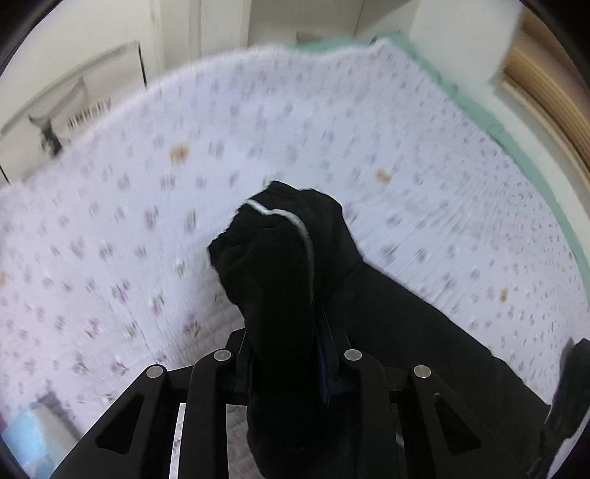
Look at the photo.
With the spot at (418, 417) set to zero depth, the spot at (323, 349) sits at 1.3 inches.
The camera is separated from the spot at (323, 330) by 3.6 inches.
In camera coordinates, the spot at (344, 395) has a depth of 2.5 inches.
The camera sees the spot at (409, 388) at a depth of 2.4 inches.
The depth of the spot at (194, 374) is 2.5 inches.
Taking depth into account, the spot at (323, 330) and the spot at (344, 395) are 1.2 inches apart.
The spot at (336, 388) appears at a camera distance of 2.5 inches.
